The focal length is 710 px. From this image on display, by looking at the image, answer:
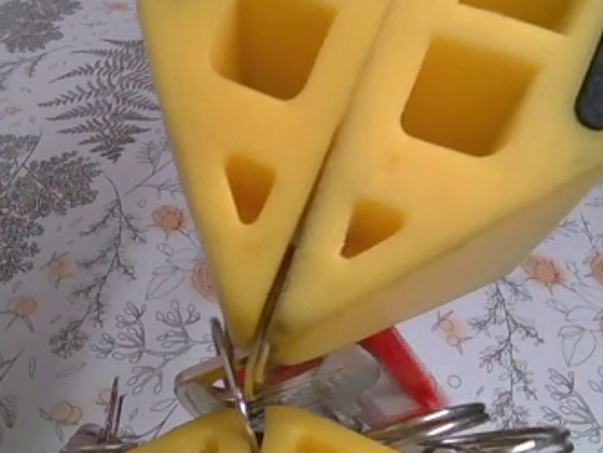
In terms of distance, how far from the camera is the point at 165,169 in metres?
0.43

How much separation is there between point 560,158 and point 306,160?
0.02 m

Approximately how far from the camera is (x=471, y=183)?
0.07m

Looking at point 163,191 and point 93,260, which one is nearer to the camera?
point 93,260

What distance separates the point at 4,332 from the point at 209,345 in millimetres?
100

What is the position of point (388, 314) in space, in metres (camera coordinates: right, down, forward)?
(0.009, 0.009, 0.077)

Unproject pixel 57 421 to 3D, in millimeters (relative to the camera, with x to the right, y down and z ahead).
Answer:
(-106, 84, 303)

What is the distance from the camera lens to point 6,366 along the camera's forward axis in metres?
0.32

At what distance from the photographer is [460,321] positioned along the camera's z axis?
354 millimetres

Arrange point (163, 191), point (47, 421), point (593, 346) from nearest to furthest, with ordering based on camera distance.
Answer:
point (47, 421) → point (593, 346) → point (163, 191)

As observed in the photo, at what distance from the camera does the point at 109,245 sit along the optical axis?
15.01 inches

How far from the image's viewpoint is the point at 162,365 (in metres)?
0.33

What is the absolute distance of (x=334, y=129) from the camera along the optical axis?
0.220 feet

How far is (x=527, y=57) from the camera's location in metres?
0.07

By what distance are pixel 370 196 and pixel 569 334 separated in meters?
0.31

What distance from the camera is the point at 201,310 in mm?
352

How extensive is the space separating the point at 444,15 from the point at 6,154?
42.0cm

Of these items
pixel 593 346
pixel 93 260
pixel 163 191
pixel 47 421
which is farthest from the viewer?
pixel 163 191

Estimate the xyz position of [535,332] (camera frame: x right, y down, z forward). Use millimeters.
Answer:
(111, 50, 351)

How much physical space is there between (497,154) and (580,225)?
369 mm

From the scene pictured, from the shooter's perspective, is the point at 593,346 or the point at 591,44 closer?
the point at 591,44

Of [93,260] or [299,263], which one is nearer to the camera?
[299,263]
